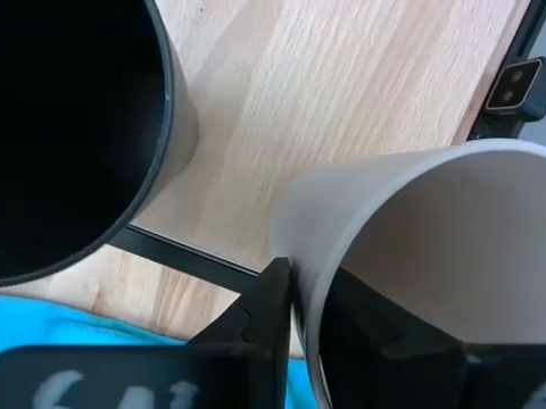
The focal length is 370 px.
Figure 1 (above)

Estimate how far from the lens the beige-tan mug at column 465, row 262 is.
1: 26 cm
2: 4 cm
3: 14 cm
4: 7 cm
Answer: 3
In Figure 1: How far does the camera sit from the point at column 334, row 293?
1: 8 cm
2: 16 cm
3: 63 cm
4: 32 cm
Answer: 1
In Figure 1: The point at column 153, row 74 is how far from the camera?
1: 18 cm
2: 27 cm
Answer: 1
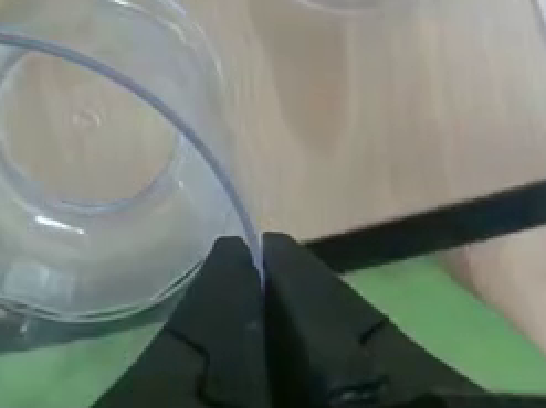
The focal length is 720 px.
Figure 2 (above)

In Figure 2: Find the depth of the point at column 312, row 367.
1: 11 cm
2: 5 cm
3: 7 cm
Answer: 3
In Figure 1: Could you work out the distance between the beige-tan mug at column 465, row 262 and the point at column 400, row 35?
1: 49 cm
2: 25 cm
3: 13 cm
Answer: 3
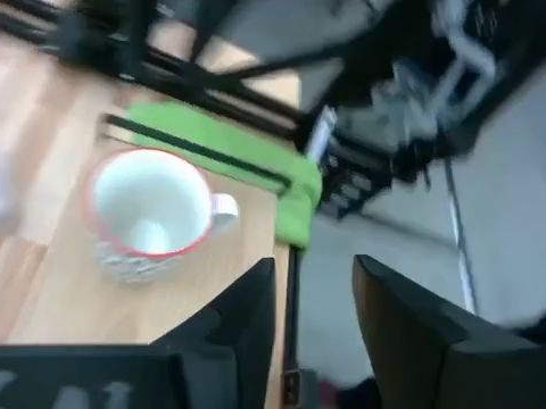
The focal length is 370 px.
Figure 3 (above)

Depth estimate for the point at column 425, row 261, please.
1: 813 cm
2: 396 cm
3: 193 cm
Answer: 3
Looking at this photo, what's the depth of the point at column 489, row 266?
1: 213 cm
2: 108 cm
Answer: 1
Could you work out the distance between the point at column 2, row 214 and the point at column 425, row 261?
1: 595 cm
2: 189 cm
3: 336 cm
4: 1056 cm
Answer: 2
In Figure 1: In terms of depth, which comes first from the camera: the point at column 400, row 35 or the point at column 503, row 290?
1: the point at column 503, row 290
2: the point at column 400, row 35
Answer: 1
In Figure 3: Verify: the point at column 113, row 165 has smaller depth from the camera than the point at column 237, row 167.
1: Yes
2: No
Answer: 1
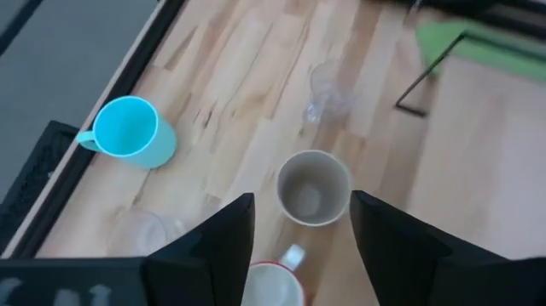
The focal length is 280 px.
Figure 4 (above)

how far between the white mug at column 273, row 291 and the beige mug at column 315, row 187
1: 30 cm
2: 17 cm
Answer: 2
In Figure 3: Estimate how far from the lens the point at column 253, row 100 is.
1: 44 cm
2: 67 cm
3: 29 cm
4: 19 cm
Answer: 2
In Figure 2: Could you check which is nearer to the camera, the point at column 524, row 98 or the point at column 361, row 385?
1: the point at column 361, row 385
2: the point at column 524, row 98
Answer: 1
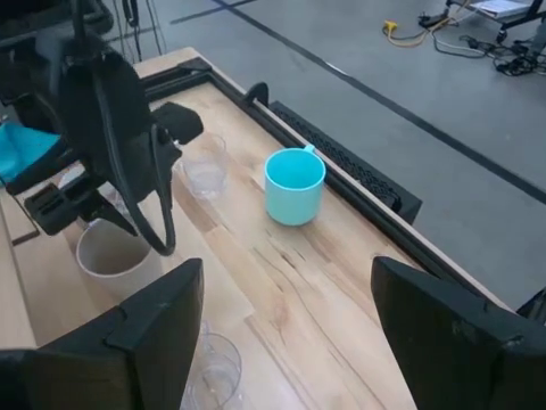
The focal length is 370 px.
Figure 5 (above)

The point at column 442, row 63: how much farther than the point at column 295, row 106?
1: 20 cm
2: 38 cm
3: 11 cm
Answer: 2
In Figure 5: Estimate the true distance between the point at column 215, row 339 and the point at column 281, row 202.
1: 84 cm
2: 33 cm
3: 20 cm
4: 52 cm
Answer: 3
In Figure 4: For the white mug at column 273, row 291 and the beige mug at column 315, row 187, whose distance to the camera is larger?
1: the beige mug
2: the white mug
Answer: 1
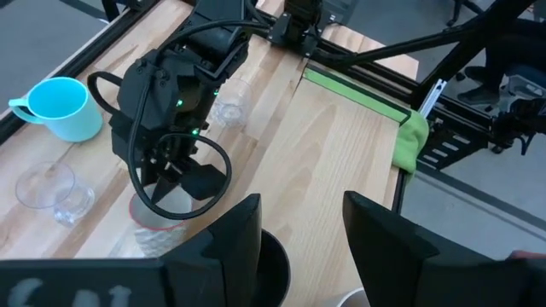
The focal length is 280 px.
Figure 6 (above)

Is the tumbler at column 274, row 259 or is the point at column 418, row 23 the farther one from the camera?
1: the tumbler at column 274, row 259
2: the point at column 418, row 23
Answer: 2
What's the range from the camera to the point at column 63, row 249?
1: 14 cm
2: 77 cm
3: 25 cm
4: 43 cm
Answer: 4
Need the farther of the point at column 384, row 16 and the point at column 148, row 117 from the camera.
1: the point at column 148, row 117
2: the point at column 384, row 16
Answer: 2
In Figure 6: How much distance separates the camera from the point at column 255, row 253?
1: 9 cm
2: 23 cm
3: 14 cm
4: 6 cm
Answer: 1
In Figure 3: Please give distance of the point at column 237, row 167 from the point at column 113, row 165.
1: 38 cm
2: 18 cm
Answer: 2
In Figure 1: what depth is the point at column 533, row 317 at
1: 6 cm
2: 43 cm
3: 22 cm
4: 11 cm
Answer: 4
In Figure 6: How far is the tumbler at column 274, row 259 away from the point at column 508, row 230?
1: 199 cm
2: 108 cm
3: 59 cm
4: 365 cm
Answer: 1
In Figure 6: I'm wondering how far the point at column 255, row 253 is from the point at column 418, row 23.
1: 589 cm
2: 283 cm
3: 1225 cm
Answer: 2
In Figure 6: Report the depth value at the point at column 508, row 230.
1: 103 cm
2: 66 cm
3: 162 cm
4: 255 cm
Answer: 3
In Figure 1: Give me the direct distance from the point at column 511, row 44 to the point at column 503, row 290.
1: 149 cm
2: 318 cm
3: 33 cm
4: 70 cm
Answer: 3
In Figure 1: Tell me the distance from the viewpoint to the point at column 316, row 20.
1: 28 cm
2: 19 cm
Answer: 2
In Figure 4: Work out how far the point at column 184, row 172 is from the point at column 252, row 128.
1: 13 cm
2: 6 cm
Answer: 1
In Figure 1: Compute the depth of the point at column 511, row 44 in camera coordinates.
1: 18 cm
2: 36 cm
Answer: 2
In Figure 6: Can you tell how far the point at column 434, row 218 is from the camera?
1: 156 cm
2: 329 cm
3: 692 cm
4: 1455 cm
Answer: 1
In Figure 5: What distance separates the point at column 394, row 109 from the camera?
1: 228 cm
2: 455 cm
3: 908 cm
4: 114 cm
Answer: 1
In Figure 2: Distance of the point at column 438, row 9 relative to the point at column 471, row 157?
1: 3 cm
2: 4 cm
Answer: 2
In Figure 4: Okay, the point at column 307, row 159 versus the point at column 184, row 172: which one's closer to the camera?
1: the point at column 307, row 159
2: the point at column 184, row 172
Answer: 1
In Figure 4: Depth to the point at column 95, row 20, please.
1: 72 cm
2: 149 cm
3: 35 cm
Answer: 2
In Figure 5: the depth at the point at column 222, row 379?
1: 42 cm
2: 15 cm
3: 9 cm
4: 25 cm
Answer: 1
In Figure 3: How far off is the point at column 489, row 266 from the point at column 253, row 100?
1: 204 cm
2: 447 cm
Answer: 1
